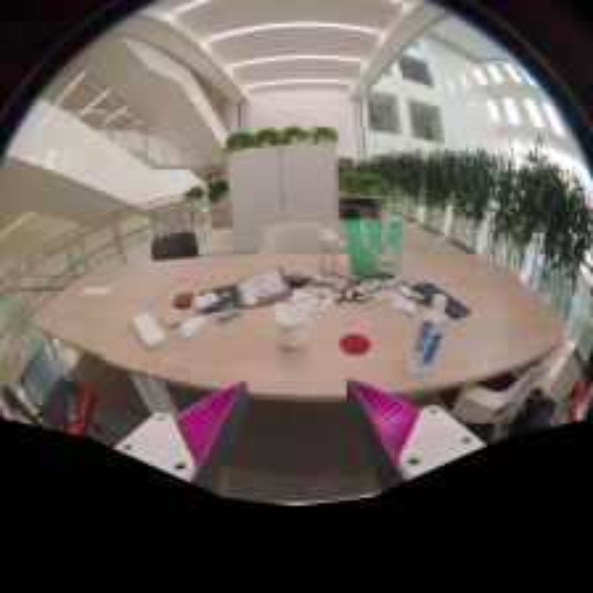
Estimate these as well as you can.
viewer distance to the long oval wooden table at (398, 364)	55 cm.
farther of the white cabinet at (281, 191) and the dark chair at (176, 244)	The white cabinet.
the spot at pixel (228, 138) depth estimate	274 cm.
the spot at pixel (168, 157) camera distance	429 cm.
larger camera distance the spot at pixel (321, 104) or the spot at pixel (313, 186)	The spot at pixel (321, 104).
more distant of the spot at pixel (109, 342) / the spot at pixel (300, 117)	The spot at pixel (300, 117).
